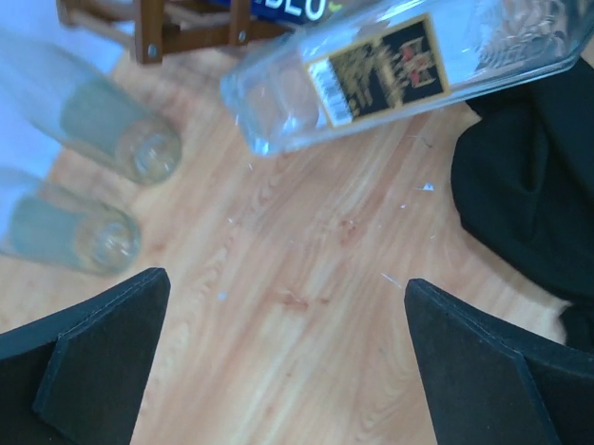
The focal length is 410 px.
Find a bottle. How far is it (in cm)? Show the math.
Pixel: (66, 95)
Opposite edges: (17, 105), (56, 47)
Span in the image = sqrt((56 - 17)^2 + (105 - 47)^2) = 70 px
True span: about 6.2 cm
Depth = focal length * true span / span in the image = 410 * 6.2 / 70 = 36.3 cm
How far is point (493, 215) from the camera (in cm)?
32.5
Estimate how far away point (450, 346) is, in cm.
10.8
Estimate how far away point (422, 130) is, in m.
0.401
